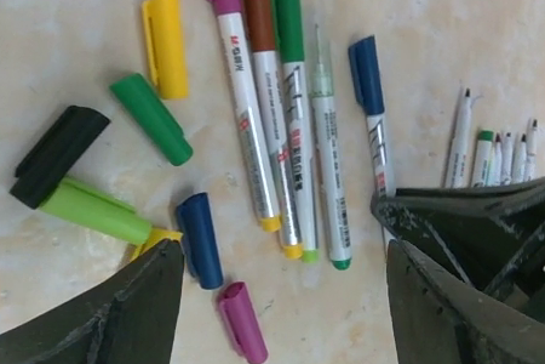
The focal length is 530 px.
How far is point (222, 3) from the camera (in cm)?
22.0
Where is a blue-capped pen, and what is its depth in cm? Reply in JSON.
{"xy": [362, 51], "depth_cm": 27.6}
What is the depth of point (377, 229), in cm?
31.1
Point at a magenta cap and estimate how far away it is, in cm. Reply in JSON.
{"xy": [234, 297], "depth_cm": 23.6}
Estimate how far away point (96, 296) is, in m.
0.101
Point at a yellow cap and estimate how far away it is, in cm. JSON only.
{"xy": [162, 24], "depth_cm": 20.3}
